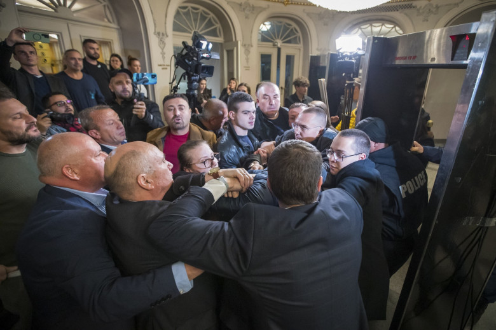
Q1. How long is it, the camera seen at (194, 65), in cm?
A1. It measures roughly 77.5 centimetres.

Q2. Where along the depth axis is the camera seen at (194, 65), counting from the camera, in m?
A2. Estimated at 3.030 metres.

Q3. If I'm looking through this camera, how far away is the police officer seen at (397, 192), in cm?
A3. Close to 170.9 centimetres.

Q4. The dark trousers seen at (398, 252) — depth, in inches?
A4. It's roughly 72.7 inches from the lens.

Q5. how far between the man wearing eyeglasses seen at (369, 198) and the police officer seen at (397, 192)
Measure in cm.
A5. ~36.5 centimetres

